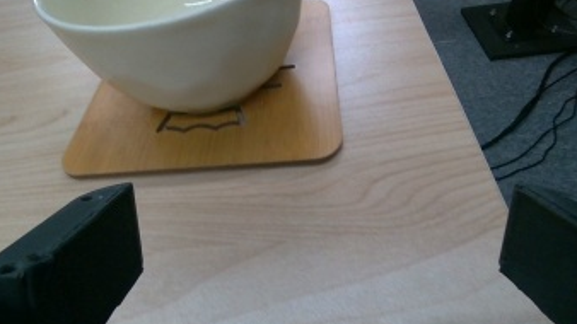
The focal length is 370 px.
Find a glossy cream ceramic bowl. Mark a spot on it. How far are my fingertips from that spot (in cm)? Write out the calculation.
Where the fingertips would meet: at (318, 193), depth: about 11.2 cm
Glossy cream ceramic bowl: at (180, 31), depth: about 13.1 cm
Ahead = object depth - fingertip depth = 13.1 - 11.2 = 1.9 cm
Right of the fingertips: about -4.7 cm
Down from the fingertips: about -5.6 cm
Straight-line distance = sqrt(ahead^2 + right^2 + down^2) = sqrt(1.9^2 + (-4.7)^2 + (-5.6)^2) = 7.6 cm
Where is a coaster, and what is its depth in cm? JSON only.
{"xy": [132, 138], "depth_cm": 18.9}
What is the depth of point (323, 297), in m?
0.132
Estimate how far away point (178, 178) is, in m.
0.174
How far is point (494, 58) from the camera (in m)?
1.182
